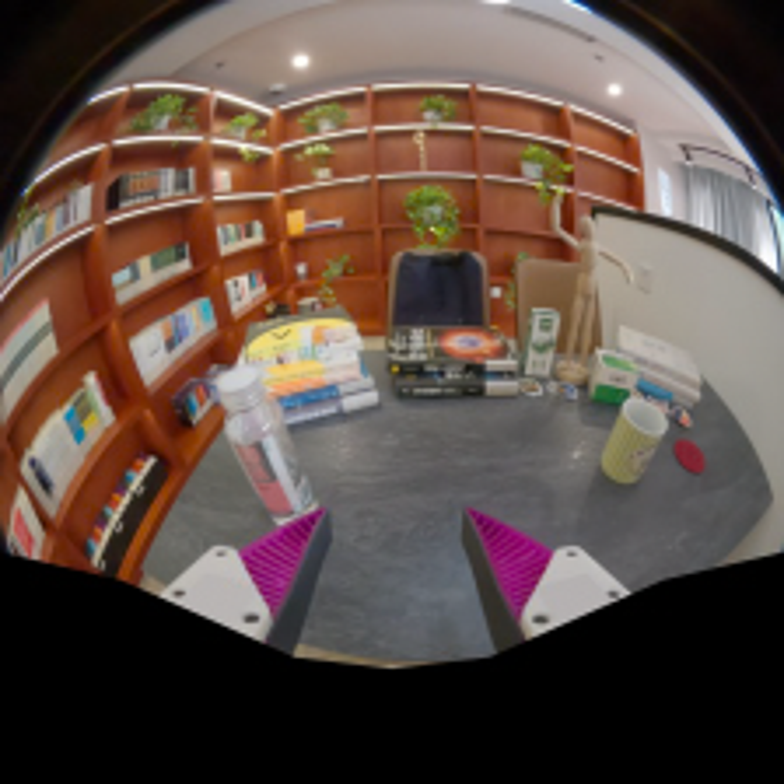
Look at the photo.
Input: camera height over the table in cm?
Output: 29.9 cm
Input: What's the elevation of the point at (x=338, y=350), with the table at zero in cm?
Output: 7.3 cm
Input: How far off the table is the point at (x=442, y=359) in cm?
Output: 4.7 cm
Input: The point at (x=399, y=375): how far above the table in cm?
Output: 2.3 cm
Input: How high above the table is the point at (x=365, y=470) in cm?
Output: 0.0 cm
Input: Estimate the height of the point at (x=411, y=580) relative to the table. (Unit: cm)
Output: 0.0 cm
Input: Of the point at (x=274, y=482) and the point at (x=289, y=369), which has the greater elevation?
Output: the point at (x=274, y=482)
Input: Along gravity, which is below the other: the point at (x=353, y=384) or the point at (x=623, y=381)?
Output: the point at (x=353, y=384)
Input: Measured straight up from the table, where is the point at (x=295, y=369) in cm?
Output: 6.0 cm
